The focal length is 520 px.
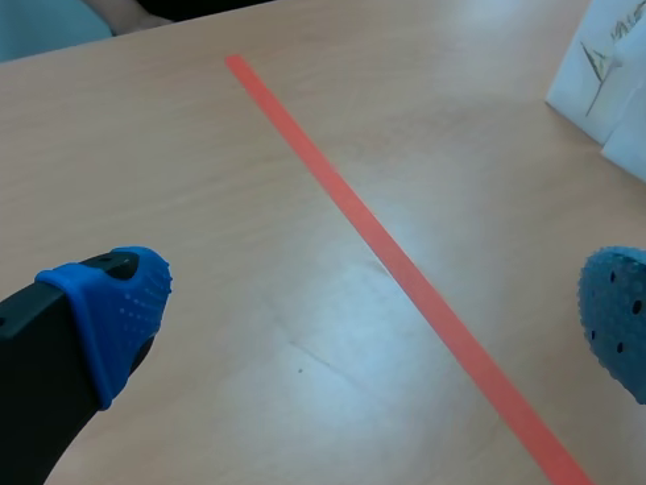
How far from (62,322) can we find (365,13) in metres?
0.60

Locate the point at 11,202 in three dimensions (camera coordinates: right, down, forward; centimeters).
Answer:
(-24.6, -3.2, 41.1)

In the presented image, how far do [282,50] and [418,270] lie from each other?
1.016 feet

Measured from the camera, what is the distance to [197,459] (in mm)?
289

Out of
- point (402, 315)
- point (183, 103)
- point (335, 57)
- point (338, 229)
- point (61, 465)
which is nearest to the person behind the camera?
point (61, 465)

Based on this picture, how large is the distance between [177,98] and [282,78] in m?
0.10

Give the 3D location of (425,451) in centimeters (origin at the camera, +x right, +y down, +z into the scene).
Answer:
(5.8, 11.9, 29.3)

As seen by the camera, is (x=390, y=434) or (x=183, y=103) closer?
(x=390, y=434)

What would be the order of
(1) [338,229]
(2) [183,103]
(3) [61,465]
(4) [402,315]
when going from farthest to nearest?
(2) [183,103]
(1) [338,229]
(4) [402,315]
(3) [61,465]

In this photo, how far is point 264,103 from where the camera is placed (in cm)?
49.6

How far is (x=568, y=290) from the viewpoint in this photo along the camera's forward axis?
365mm

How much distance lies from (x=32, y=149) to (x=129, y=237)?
14.4 centimetres

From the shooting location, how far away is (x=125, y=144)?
1.492 ft

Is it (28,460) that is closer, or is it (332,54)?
(28,460)

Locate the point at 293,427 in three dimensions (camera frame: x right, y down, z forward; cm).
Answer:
(-1.7, 10.8, 30.1)

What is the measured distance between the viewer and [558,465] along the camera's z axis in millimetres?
288

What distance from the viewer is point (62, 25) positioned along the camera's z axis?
93.0 centimetres

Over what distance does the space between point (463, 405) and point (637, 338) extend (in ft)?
0.76

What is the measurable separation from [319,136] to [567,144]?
0.743 ft

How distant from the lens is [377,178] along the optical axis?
43.4cm

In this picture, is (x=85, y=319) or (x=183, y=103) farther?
(x=183, y=103)

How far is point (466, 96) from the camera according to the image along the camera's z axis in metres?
0.51

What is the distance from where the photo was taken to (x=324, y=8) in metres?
0.61
